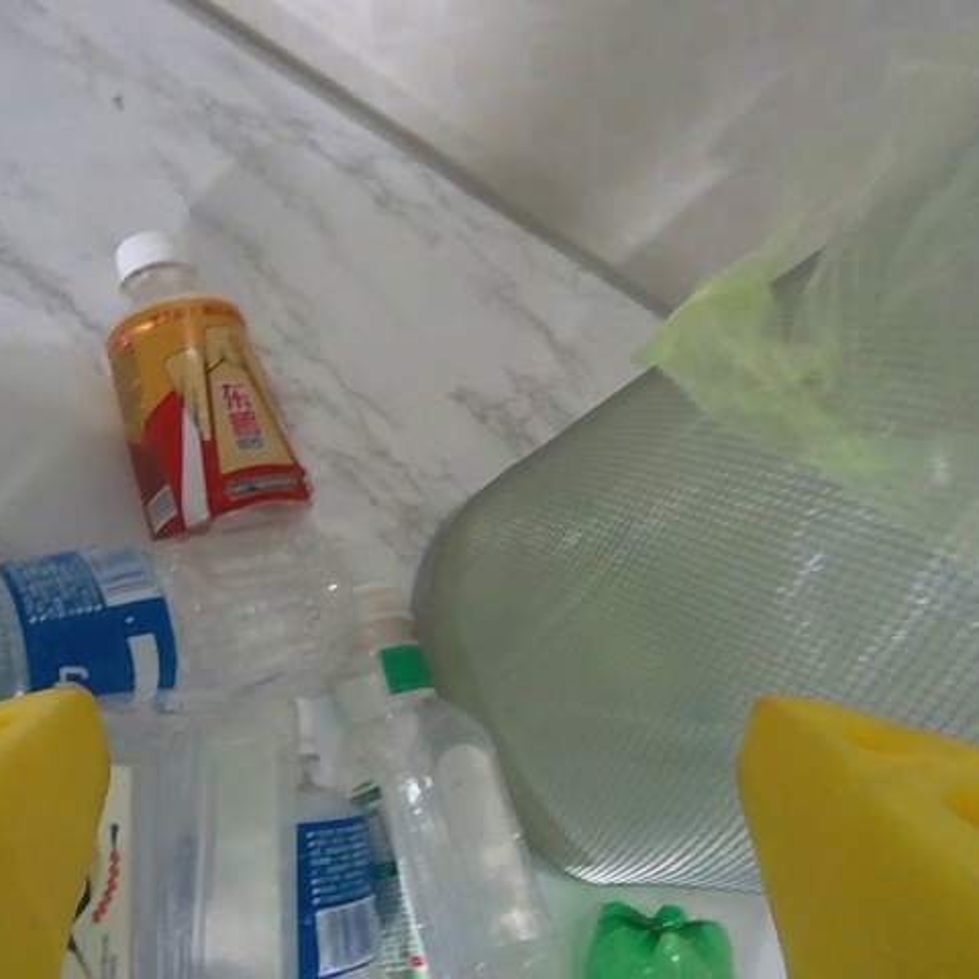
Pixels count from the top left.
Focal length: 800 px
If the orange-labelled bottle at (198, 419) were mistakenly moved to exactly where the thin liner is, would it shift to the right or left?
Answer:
right
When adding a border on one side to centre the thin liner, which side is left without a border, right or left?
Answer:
left
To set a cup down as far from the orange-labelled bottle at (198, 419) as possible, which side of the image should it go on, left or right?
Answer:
right
